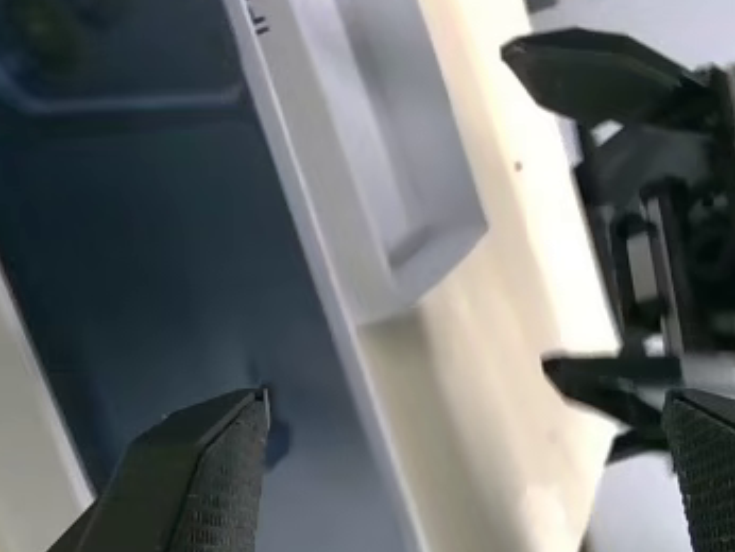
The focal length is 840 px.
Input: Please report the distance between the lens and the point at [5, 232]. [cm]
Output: I'd estimate 11.8cm.
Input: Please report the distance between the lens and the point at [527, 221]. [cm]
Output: I'd estimate 51.2cm.
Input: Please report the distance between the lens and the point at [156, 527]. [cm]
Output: I'd estimate 6.7cm.
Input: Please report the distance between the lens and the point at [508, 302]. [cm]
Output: I'd estimate 43.1cm.
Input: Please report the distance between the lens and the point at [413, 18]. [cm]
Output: I'd estimate 33.7cm.
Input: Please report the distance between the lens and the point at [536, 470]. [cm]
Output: I'd estimate 40.6cm.
